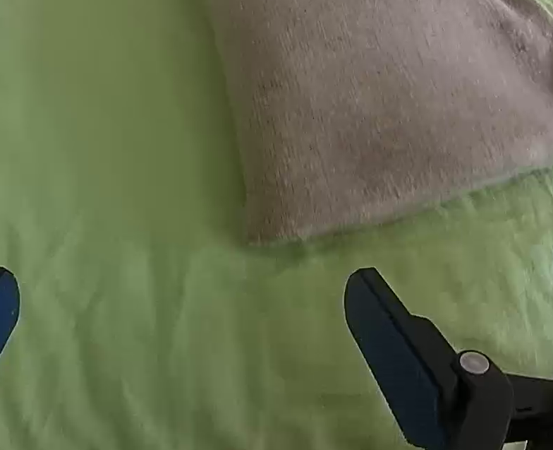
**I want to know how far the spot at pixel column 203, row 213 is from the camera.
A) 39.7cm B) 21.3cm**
B)

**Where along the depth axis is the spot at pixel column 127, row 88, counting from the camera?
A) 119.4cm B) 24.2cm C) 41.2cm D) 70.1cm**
B)

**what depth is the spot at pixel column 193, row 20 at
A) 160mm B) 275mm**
B)

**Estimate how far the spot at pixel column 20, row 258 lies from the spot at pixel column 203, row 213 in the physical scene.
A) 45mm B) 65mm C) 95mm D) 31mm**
C)

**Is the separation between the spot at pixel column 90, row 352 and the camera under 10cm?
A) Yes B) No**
B)

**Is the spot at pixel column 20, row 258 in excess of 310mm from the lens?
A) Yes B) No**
B)

